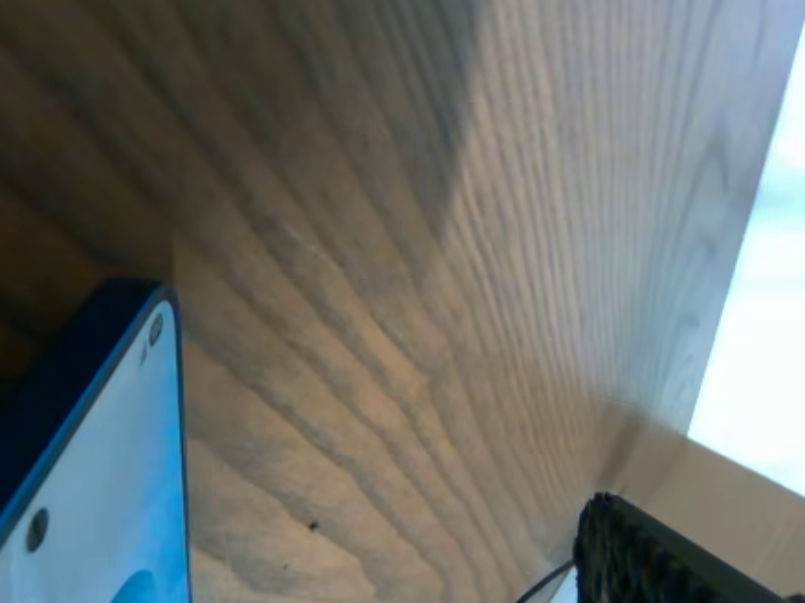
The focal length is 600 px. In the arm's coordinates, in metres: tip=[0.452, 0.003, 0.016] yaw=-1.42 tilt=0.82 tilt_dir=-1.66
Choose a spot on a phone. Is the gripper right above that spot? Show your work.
Phone: at (37, 559)
Going straight down, the gripper lands at: (225, 428)
Error right in the picture ~ -0.038 m
Error up in the picture ~ 0.030 m, ignoring height (the point only appears below the landing spot because of the viewpoint)
Picture right, in the arm's axes = (cos(yaw), sin(yaw)) = (cos(-1.42), sin(-1.42)) = (0.150, -0.989)
Picture up, in the arm's axes = (-sin(yaw), cos(yaw)) = (0.989, 0.150)
Move = error right * picture right + error up * picture up = -0.038 * (0.150, -0.989) + 0.030 * (0.989, 0.150) = (0.024, 0.042) m
Goal = tip + move = (0.452, 0.003) + (0.024, 0.042) = (0.476, 0.045) m
Length of the move = sqrt(0.024**2 + 0.042**2) = 0.048 m
Lined up (within 0.02 m)? 0.048 >= 0.02, so no
